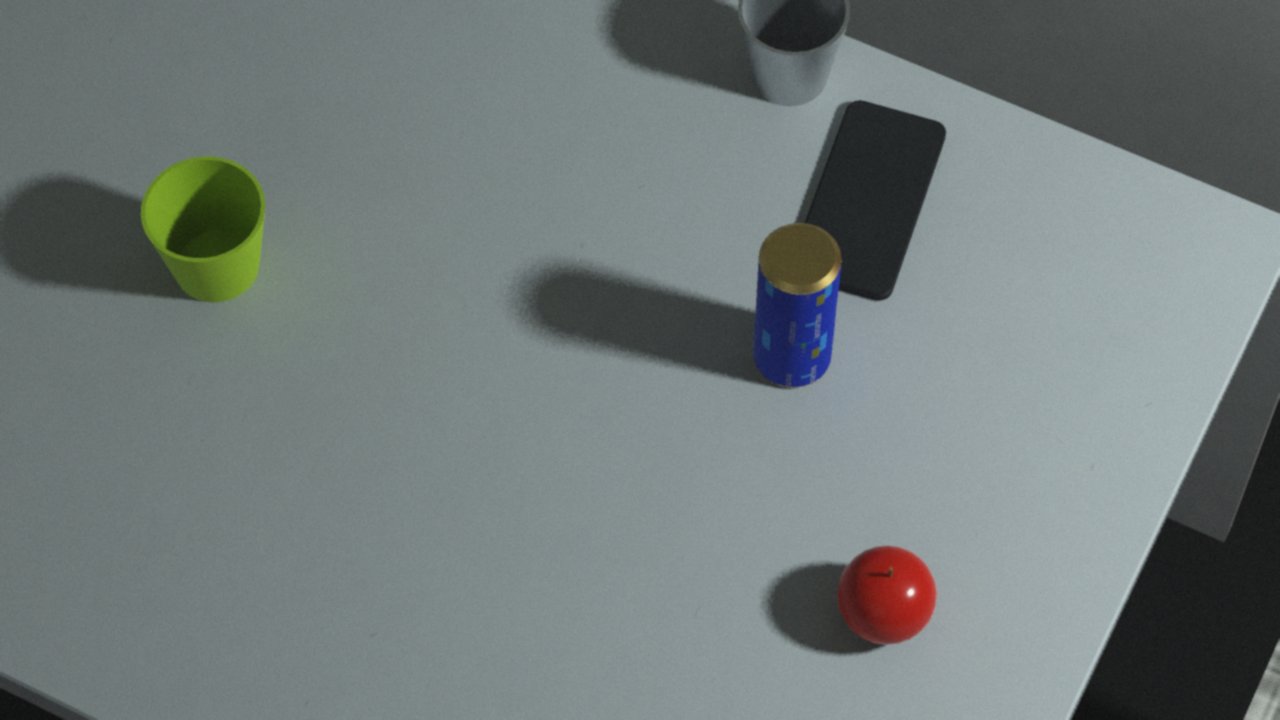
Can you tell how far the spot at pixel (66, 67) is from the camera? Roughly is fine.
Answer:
2.2 m
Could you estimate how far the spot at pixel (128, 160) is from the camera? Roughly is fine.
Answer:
2.2 m
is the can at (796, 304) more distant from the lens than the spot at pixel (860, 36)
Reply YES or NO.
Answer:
NO
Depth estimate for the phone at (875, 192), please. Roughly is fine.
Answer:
2.2 m
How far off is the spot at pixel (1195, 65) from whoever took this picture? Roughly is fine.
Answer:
2.5 m
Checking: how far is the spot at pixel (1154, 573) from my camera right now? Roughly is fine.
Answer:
3.0 m
